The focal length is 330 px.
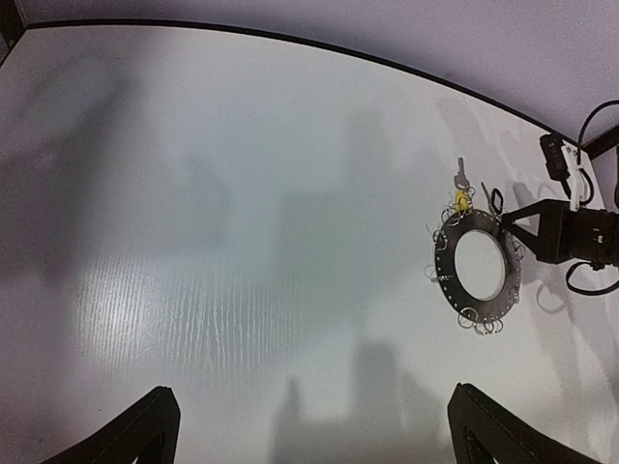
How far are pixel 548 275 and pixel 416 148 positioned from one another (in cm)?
27.1

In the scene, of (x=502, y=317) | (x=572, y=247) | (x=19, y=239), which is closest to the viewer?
(x=19, y=239)

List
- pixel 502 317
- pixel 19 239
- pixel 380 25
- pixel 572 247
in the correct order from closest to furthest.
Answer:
pixel 19 239
pixel 572 247
pixel 502 317
pixel 380 25

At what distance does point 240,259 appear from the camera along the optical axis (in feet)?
0.96

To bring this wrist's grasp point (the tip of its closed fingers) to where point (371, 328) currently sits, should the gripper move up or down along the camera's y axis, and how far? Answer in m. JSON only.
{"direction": "down", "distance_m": 0.036}

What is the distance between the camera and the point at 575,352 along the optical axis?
359 mm

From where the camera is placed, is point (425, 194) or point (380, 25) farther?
point (380, 25)

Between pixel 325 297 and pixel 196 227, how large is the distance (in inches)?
5.27

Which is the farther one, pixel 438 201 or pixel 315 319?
pixel 438 201

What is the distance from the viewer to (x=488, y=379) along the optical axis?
0.31 m

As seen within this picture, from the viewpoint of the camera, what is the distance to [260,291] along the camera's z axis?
11.36 inches

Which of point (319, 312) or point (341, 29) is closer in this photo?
point (319, 312)

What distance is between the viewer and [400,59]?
458 millimetres

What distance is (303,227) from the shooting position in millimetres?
318

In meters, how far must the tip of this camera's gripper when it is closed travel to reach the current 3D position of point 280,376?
0.19

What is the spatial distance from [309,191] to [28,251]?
11.37 inches

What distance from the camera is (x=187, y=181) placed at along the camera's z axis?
1.000 ft

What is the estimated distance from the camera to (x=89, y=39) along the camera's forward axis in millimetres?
332

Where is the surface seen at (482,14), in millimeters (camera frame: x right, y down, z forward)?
(257, -312, 354)

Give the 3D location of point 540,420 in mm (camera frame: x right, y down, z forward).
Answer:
(314, 247, 310)

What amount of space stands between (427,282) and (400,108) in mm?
230

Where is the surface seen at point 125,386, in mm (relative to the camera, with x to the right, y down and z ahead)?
(-149, 128, 232)

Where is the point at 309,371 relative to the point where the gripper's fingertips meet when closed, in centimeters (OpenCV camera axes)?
(0.4, 6.7, 18.3)

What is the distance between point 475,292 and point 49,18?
28.35 inches

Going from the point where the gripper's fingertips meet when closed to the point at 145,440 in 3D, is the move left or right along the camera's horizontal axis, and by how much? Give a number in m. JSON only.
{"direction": "left", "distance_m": 0.045}

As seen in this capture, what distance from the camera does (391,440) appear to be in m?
0.27

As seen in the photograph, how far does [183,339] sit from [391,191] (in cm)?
26.0
